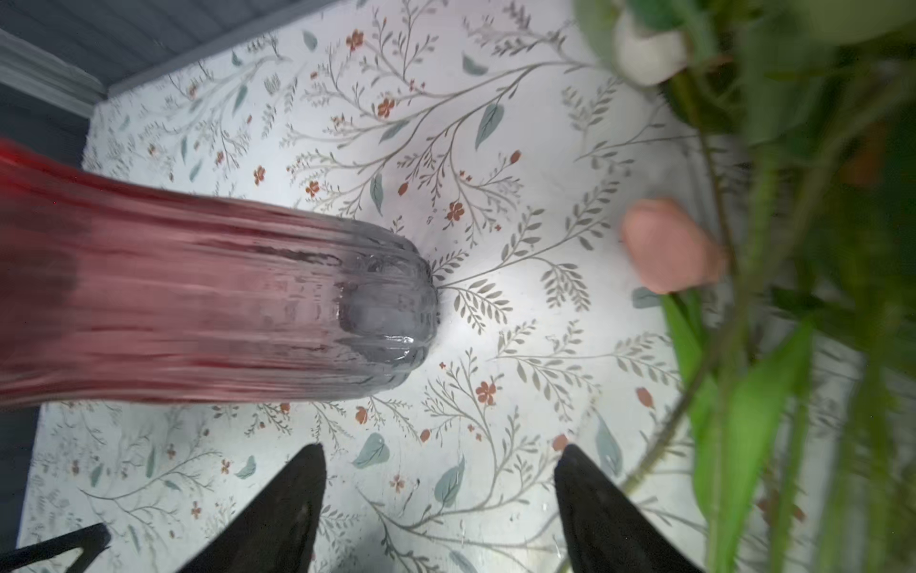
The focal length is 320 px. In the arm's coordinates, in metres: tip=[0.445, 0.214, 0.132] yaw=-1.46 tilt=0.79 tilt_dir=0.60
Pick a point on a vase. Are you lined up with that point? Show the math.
Vase: at (253, 267)
Spot straight below the gripper: (516, 405)
Offset right in the picture ≈ -0.056 m
Offset up in the picture ≈ 0.057 m
Picture right, in the arm's axes = (cos(yaw), sin(yaw)) = (cos(-1.46), sin(-1.46)) = (0.111, -0.994)
Picture up, in the arm's axes = (-sin(yaw), cos(yaw)) = (0.994, 0.111)
Move = offset right × picture right + offset up × picture up = -0.056 × (0.111, -0.994) + 0.057 × (0.994, 0.111) = (0.050, 0.062) m
Goal = tip + move = (0.445, 0.214) + (0.050, 0.062) = (0.495, 0.276) m
Distance to move = √(0.050² + 0.062²) = 0.080 m
Lined up (within 0.02 m)? 0.080 ≥ 0.02, so no
